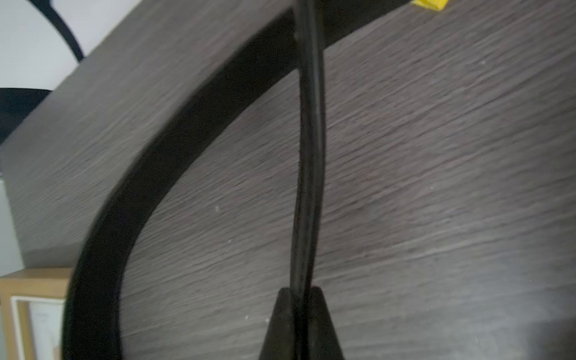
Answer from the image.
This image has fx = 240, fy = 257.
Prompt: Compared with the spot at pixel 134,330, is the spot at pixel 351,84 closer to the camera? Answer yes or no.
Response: Yes

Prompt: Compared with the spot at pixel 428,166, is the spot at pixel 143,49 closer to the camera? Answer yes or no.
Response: No

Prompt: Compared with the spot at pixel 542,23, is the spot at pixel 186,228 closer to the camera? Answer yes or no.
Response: No

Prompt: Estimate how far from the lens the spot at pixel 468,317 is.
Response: The depth is 10.8 cm.

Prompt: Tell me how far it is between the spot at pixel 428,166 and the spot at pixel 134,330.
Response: It comes to 24.3 cm.

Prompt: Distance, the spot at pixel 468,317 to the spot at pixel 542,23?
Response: Best guess: 12.1 cm.

